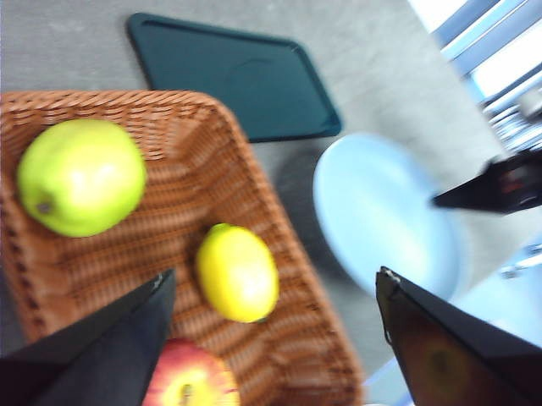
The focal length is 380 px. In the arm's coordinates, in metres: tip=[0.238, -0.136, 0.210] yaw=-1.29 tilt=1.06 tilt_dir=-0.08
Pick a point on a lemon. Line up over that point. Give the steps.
Lemon: pixel (238, 271)
Going straight down, the gripper lands at: (124, 387)
Gap right in the picture ≈ 0.050 m
Gap up in the picture ≈ 0.074 m
Picture right, in the arm's axes = (cos(yaw), sin(yaw)) = (cos(-1.29), sin(-1.29)) = (0.277, -0.961)
Picture up, in the arm's axes = (-sin(yaw), cos(yaw)) = (0.961, 0.277)
Move = gap right × picture right + gap up × picture up = 0.050 × (0.277, -0.961) + 0.074 × (0.961, 0.277) = (0.085, -0.028) m
Target = tip + move = (0.238, -0.136) + (0.085, -0.028) = (0.323, -0.164) m
Distance to move = √(0.085² + (-0.028)²) = 0.089 m
Lined up before the move (within 0.02 m)? 0.089 ≥ 0.02, so no
